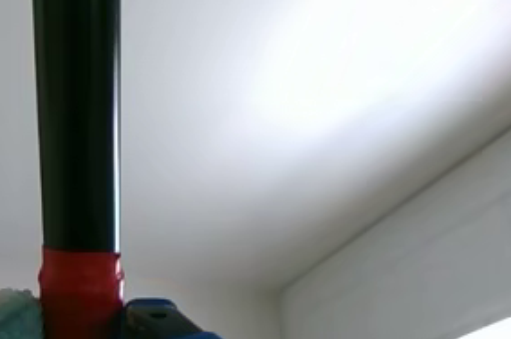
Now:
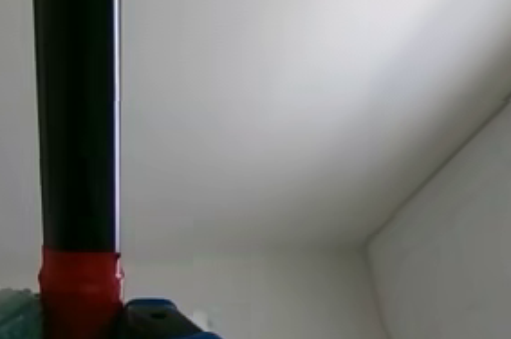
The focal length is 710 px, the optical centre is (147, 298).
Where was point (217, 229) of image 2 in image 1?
[144, 251]
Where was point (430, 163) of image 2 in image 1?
[357, 224]
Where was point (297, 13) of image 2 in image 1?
[265, 57]
